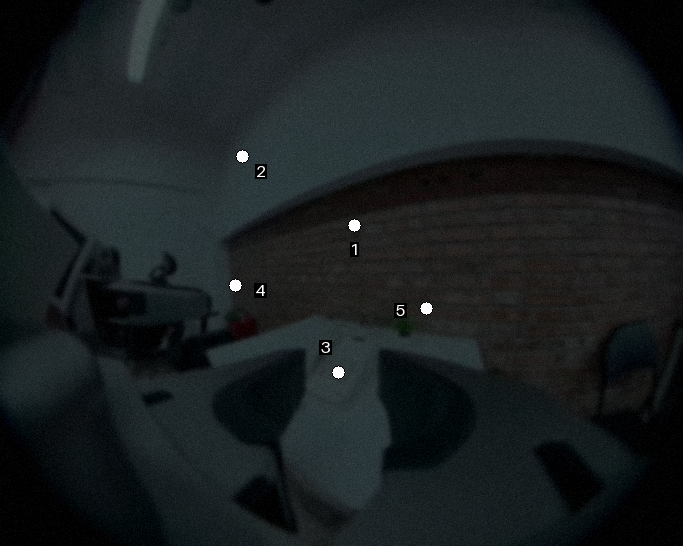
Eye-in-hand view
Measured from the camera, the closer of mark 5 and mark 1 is mark 5.
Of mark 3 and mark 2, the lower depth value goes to mark 3.
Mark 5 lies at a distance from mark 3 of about 42.6 centimeters.
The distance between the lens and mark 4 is 174.6 centimeters.
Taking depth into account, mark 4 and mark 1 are 171.0 centimeters apart.
